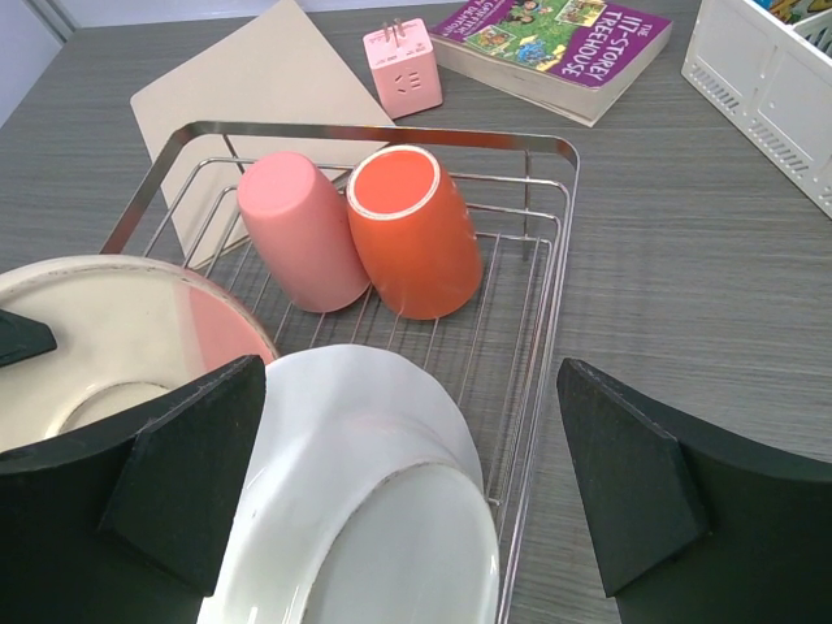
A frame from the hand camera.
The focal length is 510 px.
If this shot were printed on clear film and looked at from the front, would the orange cup near (411, 226) appear on the right or left of the purple book? left
To widen the gap between the orange cup near (411, 226) and the purple book, which way in the picture should the orange cup near (411, 226) be slid, right or left? left
Would the purple book have a smaller row number than the orange cup near (411, 226) in an image array where row 0 is the top? yes
If the camera rolled a full turn around its lens axis, which side of the image would the white plate near (139, 325) be on, right or left? left
A time-of-flight sensor at the camera times light round trips. Which gives the shorter round trip: the purple book or the orange cup near (411, 226)? the orange cup
Compared with panning left, does panning the camera right carry less or more chance of the white plate near (139, 325) blocking the middle of the view? less
